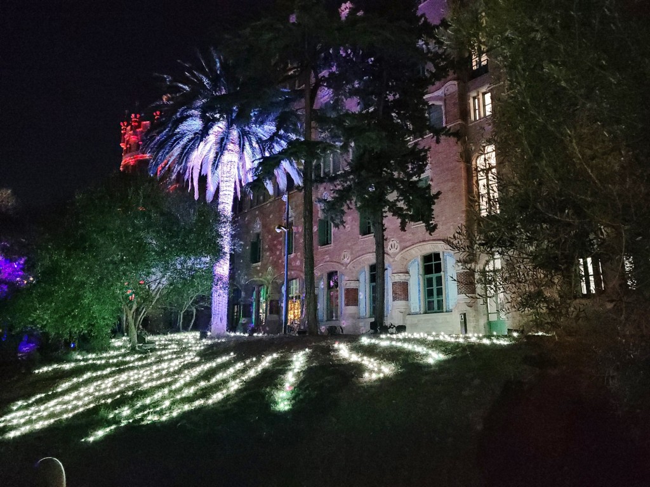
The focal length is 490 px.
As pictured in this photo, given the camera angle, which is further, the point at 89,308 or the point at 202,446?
the point at 89,308

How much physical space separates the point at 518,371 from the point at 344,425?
2.78 meters

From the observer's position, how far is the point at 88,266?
1784 centimetres

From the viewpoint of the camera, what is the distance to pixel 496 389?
720 centimetres

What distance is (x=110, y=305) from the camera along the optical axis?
60.5 feet

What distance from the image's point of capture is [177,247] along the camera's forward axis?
19.0m

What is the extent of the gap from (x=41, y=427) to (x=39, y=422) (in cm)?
51

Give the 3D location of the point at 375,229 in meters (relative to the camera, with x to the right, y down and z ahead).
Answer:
(1.68, -0.46, 16.47)

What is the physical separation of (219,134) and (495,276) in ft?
62.0

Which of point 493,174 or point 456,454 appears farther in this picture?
point 493,174

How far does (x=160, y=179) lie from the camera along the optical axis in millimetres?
30531

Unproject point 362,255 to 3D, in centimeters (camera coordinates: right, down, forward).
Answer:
(179, 56, 2334)

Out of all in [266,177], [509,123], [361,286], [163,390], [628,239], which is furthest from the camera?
[361,286]

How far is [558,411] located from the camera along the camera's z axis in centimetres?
629

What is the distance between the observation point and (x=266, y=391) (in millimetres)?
9719

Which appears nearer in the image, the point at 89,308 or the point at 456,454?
the point at 456,454

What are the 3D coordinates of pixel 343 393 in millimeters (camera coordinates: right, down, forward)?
(323, 2591, 8516)

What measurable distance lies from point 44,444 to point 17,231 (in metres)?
15.8

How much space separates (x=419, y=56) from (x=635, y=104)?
10.5m

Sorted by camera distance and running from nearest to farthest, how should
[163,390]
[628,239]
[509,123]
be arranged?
[628,239] → [509,123] → [163,390]

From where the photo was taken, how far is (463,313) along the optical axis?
62.7ft

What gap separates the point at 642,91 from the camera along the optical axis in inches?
213

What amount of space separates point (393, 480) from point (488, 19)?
6.60 meters
